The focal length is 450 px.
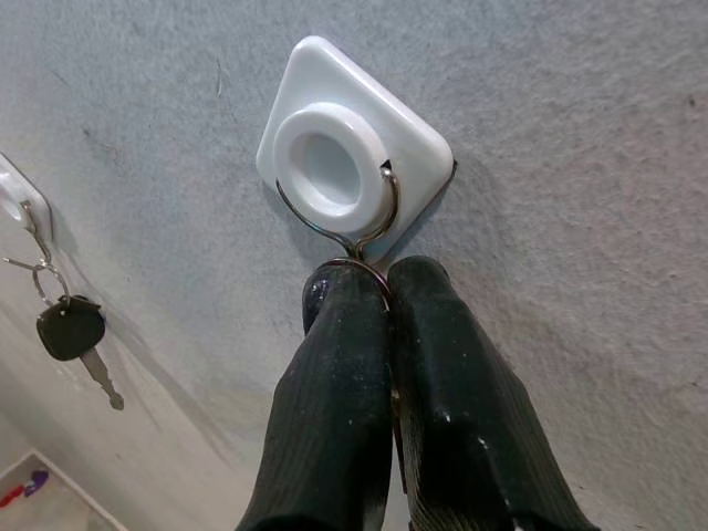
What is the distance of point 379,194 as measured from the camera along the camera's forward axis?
0.291 feet

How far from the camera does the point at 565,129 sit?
2.84 inches

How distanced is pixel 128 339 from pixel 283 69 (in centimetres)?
22.0

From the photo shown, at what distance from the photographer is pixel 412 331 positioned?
0.081m

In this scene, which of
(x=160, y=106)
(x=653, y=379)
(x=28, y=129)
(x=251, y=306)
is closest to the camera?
(x=653, y=379)

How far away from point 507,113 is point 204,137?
8.5 cm

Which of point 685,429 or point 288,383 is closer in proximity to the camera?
point 288,383

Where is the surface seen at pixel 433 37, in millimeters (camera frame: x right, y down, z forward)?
(14, -38, 76)

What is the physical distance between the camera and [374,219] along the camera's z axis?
0.306 feet

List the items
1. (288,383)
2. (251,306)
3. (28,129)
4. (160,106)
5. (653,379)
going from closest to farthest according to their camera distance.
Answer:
(288,383) → (653,379) → (160,106) → (251,306) → (28,129)

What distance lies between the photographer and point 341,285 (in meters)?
0.096

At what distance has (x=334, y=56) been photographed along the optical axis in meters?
0.085

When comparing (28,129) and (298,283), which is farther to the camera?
(28,129)

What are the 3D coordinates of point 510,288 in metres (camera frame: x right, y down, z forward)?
(0.034, 0.007, 0.094)

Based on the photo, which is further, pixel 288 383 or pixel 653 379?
pixel 653 379

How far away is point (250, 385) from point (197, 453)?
0.151 metres

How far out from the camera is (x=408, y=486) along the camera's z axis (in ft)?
0.231

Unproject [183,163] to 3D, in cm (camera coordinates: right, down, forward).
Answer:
(-5.3, -2.9, 13.8)

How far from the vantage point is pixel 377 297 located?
0.311ft

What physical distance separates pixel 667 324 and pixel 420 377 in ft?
0.166

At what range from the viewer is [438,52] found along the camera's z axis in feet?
0.251

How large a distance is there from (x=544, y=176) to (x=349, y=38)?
0.045m

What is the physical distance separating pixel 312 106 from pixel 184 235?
0.091 meters
